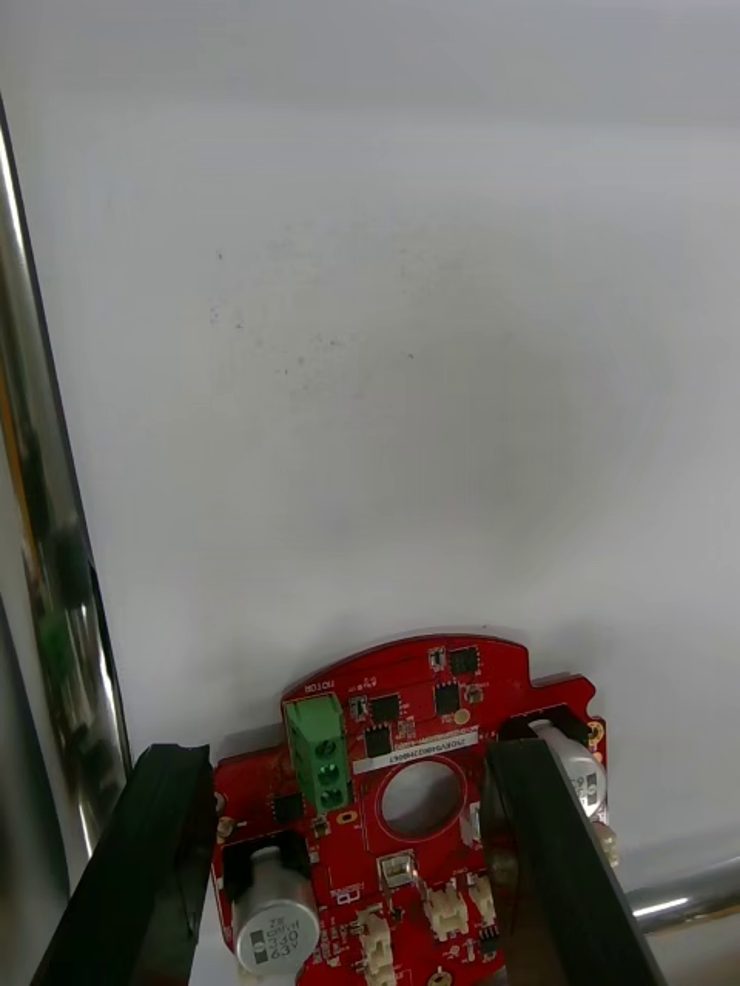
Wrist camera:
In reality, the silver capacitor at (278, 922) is 0.016 meters wide.
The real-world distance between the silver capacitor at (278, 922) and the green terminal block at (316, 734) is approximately 0.035 meters.
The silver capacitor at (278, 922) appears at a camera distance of 0.109 meters.
